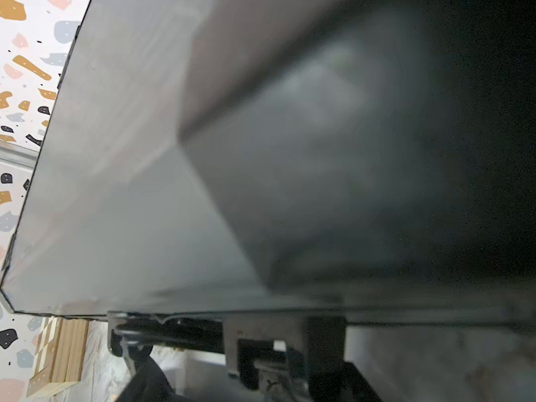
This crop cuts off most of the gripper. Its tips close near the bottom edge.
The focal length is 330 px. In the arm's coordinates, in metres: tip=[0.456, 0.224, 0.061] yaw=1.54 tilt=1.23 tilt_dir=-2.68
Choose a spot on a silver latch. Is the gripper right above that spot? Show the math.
Silver latch: pixel (261, 354)
Spot straight below the gripper: (260, 381)
Offset right in the picture ≈ 0.001 m
Offset up in the picture ≈ 0.007 m
Picture right, in the arm's axes = (cos(yaw), sin(yaw)) = (cos(1.54), sin(1.54)) = (0.031, 1.000)
Picture up, in the arm's axes = (-sin(yaw), cos(yaw)) = (-1.000, 0.031)
Move = offset right × picture right + offset up × picture up = 0.001 × (0.031, 1.000) + 0.007 × (-1.000, 0.031) = (-0.007, 0.001) m
New position = tip + move = (0.456, 0.224) + (-0.007, 0.001) = (0.449, 0.225) m
Length of the move = √((-0.007)² + 0.001²) = 0.007 m
Lined up (within 0.02 m)? 0.007 < 0.02, so yes
